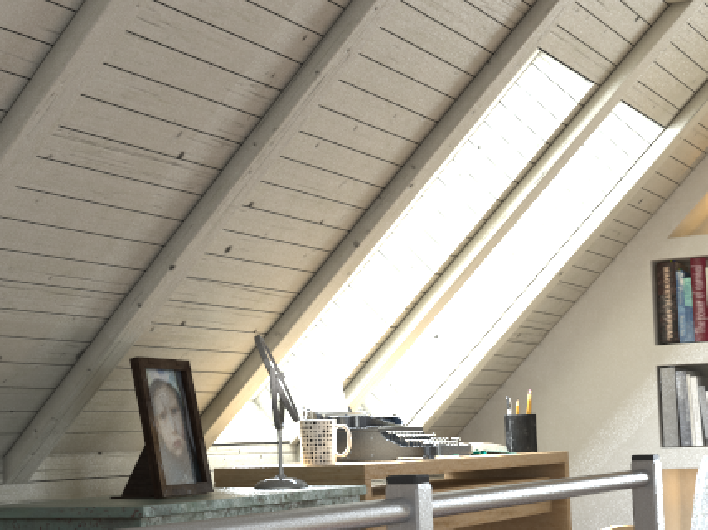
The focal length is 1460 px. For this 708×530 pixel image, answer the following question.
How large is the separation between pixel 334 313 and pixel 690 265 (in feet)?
4.38

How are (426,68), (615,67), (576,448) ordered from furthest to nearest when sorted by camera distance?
1. (576,448)
2. (615,67)
3. (426,68)

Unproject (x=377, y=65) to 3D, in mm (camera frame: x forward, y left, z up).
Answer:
(2812, -43, 380)

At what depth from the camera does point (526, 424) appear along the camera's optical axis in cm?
417

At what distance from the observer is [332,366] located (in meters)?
3.85

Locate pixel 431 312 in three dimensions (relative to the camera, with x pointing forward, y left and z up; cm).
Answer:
(380, -20, -12)

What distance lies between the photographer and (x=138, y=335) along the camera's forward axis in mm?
2808

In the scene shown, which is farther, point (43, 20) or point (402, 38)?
point (402, 38)

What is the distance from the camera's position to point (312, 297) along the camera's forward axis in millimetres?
3258

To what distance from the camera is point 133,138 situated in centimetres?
242

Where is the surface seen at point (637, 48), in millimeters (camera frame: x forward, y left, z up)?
(3600, -683, 521)

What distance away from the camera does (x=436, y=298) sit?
378 cm

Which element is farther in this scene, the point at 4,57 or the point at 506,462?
the point at 506,462

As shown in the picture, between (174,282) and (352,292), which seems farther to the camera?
(352,292)

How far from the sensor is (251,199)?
9.30 ft

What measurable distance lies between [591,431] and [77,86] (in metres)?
2.89

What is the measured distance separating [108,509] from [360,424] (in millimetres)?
1253

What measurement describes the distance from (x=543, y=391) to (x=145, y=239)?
2369 millimetres

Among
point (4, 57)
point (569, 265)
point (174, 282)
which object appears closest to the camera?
point (4, 57)

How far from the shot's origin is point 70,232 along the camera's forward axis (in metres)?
2.48

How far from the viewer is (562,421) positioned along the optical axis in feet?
15.5

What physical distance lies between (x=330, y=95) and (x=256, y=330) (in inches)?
27.4

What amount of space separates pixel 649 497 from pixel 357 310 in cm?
190
